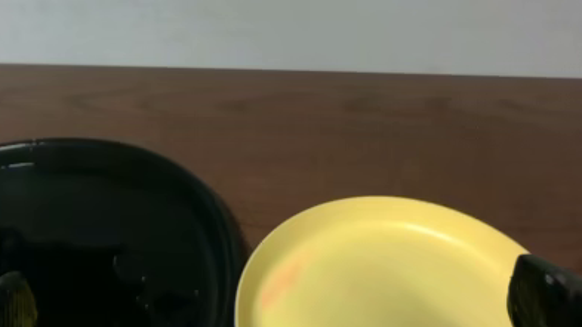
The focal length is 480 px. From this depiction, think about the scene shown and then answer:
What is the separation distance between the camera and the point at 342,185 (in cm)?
41.4

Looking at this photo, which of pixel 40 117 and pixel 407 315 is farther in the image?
pixel 40 117

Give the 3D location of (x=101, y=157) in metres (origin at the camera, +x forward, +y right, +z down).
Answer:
(0.423, -0.171, -0.005)

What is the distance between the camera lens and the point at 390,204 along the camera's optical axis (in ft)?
1.146

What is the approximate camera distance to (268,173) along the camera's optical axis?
0.429m

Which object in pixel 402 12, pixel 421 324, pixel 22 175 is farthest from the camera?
pixel 402 12

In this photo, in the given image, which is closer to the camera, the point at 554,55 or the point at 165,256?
the point at 165,256

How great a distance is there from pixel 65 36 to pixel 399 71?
0.442 metres

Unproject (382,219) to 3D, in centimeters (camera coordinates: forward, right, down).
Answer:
(34.8, 6.4, 3.9)

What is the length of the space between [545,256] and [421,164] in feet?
0.416

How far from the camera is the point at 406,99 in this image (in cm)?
54.7

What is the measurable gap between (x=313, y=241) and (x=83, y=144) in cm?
23.9

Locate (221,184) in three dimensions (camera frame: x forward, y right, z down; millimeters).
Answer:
(416, -61, 18)

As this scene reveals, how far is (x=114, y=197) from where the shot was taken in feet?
1.285

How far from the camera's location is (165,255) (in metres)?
0.339

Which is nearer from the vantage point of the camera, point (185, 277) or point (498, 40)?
point (185, 277)

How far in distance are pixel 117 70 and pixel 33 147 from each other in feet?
0.743

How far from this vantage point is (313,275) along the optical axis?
1.036 ft

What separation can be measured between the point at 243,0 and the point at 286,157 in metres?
0.230

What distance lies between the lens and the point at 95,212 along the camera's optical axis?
14.80 inches

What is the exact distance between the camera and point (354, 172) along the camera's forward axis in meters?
0.431

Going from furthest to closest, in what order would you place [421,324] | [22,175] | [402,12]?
1. [402,12]
2. [22,175]
3. [421,324]

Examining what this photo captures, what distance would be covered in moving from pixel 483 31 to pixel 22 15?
23.08 inches
